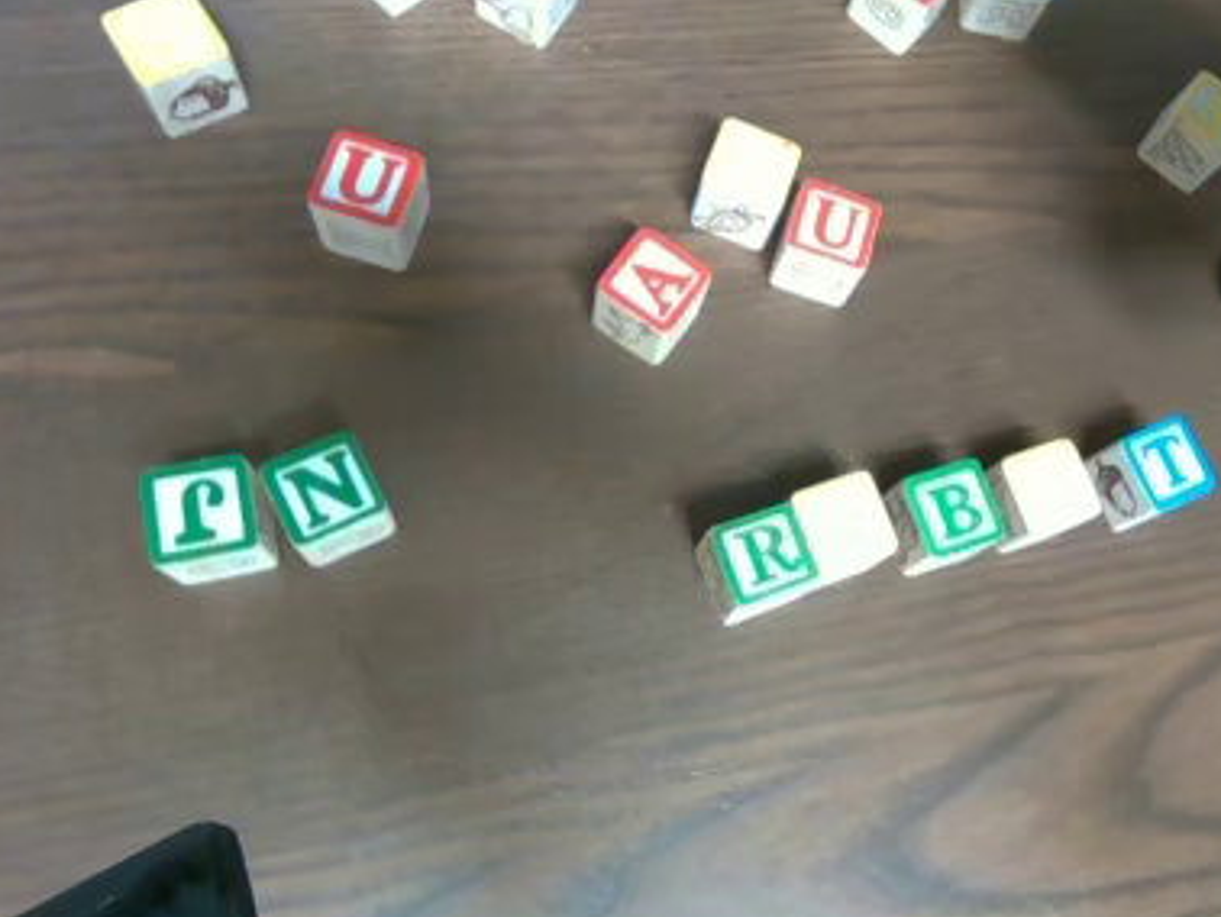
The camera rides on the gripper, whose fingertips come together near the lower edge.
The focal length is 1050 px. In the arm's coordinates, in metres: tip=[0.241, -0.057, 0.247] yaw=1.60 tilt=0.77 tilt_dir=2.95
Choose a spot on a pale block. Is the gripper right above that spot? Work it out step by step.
Pale block: pixel (754, 159)
Where the gripper would land: (571, 842)
Offset right in the picture ≈ 0.048 m
Offset up in the picture ≈ 0.235 m
Picture right, in the arm's axes = (cos(yaw), sin(yaw)) = (cos(1.60), sin(1.60)) = (-0.029, 1.000)
Picture up, in the arm's axes = (-sin(yaw), cos(yaw)) = (-1.000, -0.029)
Move = offset right · picture right + offset up · picture up = 0.048 · (-0.029, 1.000) + 0.235 · (-1.000, -0.029) = (-0.236, 0.041) m
New position = tip + move = (0.241, -0.057) + (-0.236, 0.041) = (0.005, -0.016) m
Distance to move = √((-0.236)² + 0.041²) = 0.240 m
Lined up (within 0.02 m)? 0.240 ≥ 0.02, so no
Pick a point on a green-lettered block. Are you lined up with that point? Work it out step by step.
Green-lettered block: pixel (324, 485)
Where the gripper would land: (571, 842)
Offset right in the picture ≈ -0.082 m
Offset up in the picture ≈ 0.102 m
Picture right, in the arm's axes = (cos(yaw), sin(yaw)) = (cos(1.60), sin(1.60)) = (-0.029, 1.000)
Picture up, in the arm's axes = (-sin(yaw), cos(yaw)) = (-1.000, -0.029)
Move = offset right · picture right + offset up · picture up = -0.082 · (-0.029, 1.000) + 0.102 · (-1.000, -0.029) = (-0.100, -0.085) m
New position = tip + move = (0.241, -0.057) + (-0.100, -0.085) = (0.141, -0.142) m
Distance to move = √((-0.100)² + (-0.085)²) = 0.131 m
Lined up (within 0.02 m)? 0.131 ≥ 0.02, so no
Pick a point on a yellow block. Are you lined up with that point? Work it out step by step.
Yellow block: pixel (166, 33)
Where the gripper would land: (571, 842)
Offset right in the picture ≈ -0.151 m
Offset up in the picture ≈ 0.253 m
Picture right, in the arm's axes = (cos(yaw), sin(yaw)) = (cos(1.60), sin(1.60)) = (-0.029, 1.000)
Picture up, in the arm's axes = (-sin(yaw), cos(yaw)) = (-1.000, -0.029)
Move = offset right · picture right + offset up · picture up = -0.151 · (-0.029, 1.000) + 0.253 · (-1.000, -0.029) = (-0.249, -0.158) m
New position = tip + move = (0.241, -0.057) + (-0.249, -0.158) = (-0.008, -0.215) m
Distance to move = √((-0.249)² + (-0.158)²) = 0.295 m
Lined up (within 0.02 m)? 0.295 ≥ 0.02, so no
